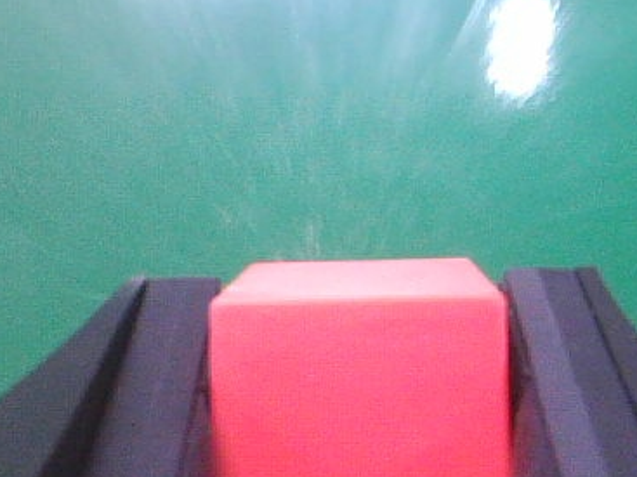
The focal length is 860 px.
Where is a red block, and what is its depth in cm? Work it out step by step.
Location: (360, 373)
Endpoints: (214, 419), (508, 412)
Size in the image = √((508 - 214)² + (419 - 412)²) = 294 px
True size ≈ 3.3 cm
Distance from the camera = focal length × true size / size in the image = 860 × 3.3 / 294 = 9.7 cm
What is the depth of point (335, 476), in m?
0.097
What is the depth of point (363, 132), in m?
0.303
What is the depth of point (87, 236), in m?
0.298
